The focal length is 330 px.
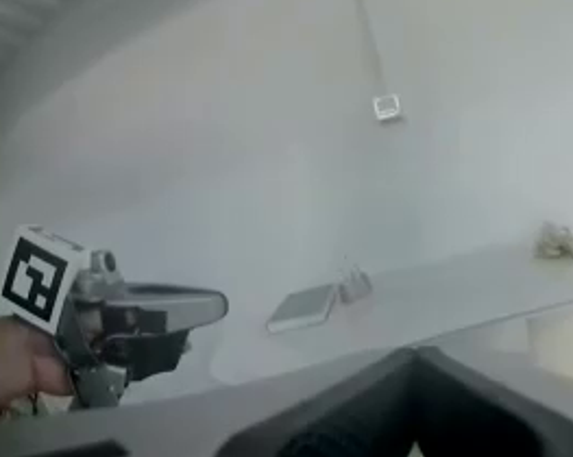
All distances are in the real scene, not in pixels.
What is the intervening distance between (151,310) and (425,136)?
1.038 metres

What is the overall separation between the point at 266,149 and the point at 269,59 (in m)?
0.363

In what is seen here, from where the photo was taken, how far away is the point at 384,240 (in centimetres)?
116.3

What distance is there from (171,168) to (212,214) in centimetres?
29.5

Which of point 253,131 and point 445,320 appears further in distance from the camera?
point 253,131

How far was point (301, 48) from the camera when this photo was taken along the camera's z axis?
120.3 cm

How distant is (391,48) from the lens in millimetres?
1060

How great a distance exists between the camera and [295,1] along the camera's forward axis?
3.912ft

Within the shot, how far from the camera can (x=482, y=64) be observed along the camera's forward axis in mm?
928

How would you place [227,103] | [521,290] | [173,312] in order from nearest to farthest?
[173,312]
[521,290]
[227,103]

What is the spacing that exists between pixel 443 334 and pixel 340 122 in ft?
2.772

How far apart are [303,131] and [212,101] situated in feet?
1.462

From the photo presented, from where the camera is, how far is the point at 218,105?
1380 mm

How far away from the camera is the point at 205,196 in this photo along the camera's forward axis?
145.3 cm

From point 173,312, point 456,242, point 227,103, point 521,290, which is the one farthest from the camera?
point 227,103

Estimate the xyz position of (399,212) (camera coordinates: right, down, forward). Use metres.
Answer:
(0.396, -0.054, 1.126)

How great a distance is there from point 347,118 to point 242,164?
46.2cm

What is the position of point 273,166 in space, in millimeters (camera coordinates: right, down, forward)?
(-56, -238, 1306)

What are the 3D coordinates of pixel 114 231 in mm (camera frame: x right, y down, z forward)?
(-870, 29, 1720)

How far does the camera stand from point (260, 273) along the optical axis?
139.1cm

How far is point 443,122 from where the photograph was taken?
101.8 centimetres

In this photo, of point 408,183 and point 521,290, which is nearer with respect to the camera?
point 521,290

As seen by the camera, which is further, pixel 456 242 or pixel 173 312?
pixel 456 242
